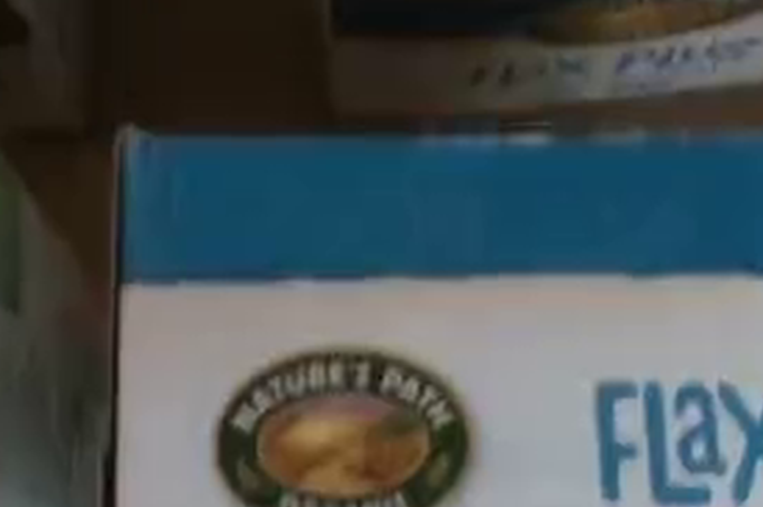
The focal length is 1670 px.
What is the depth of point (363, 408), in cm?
19.4
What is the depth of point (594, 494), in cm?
19.1
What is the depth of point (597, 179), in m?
0.20
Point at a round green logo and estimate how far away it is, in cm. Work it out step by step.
Location: (341, 441)
Endpoints: (218, 442), (469, 442)
Size in the image = 469 - 218 = 251 px
True size ≈ 2.9 cm
Depth = focal length × true size / size in the image = 1670 × 2.9 / 251 = 19.3 cm
